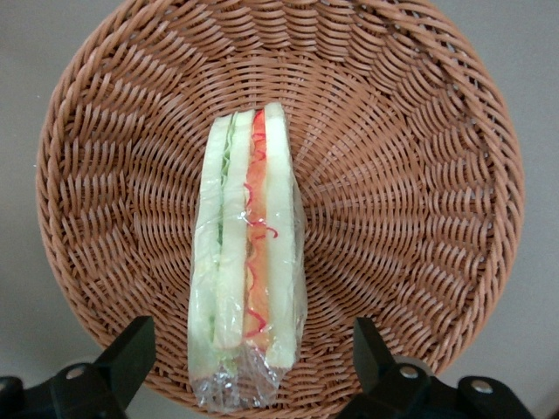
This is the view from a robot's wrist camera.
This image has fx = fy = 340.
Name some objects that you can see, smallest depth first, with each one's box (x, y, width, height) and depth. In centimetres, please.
wrapped sandwich: [188, 103, 119, 309]; 14.9 cm
brown wicker basket: [37, 0, 486, 418]; 23.1 cm

